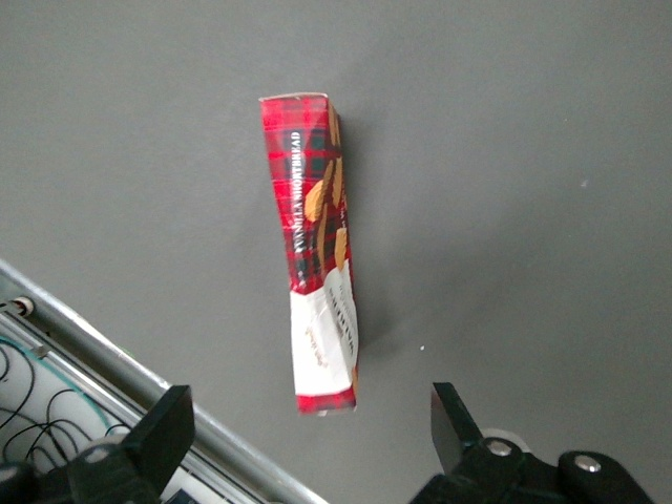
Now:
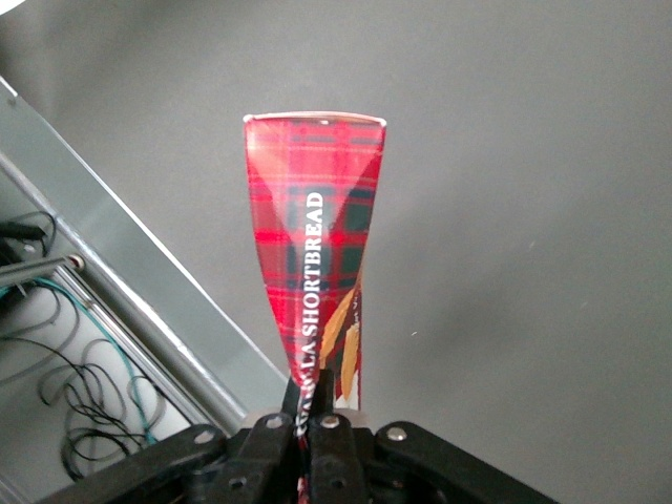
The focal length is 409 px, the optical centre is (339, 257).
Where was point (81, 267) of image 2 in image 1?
[29, 309]
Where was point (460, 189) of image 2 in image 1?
[460, 116]
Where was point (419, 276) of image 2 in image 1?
[418, 261]
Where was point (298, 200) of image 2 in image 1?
moved
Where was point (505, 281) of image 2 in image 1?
[550, 248]
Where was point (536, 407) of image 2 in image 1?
[620, 427]
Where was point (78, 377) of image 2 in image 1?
[46, 437]
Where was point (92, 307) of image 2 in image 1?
[47, 354]
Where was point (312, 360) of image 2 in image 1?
moved
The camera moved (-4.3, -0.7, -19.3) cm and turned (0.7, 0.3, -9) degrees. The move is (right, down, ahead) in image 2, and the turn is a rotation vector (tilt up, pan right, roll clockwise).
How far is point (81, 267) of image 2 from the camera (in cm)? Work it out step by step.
Same point in image 1: (29, 309)
Lens distortion: small
Without the rotation = (29, 309) rotated by (-0.7, -0.3, 9) degrees = (21, 265)
Parallax in x = 21 − 81 = -60 px
Pixels from centre = 21 − 339 = -318 px
Depth = (focal length × move right − pixels from centre × move ahead) ÷ parallax = (409 × (-4.3) − (-318) × (-19.3)) ÷ (-60) = (-1758.7 − 6137.4) ÷ (-60) = -7896.1 ÷ (-60) = 131.6 cm
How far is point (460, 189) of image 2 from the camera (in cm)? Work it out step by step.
Same point in image 1: (460, 116)
Lens distortion: small
Without the rotation = (460, 116) rotated by (-0.7, -0.3, 9) degrees = (477, 142)
Parallax in y = 142 − 189 = -47 px
Pixels from centre = 142 − 257 = -115 px
Depth = (focal length × move down − pixels from centre × move ahead) ÷ parallax = (409 × (-0.7) − (-115) × (-19.3)) ÷ (-47) = (-286.3 − 2219.5) ÷ (-47) = -2505.8 ÷ (-47) = 53.3 cm
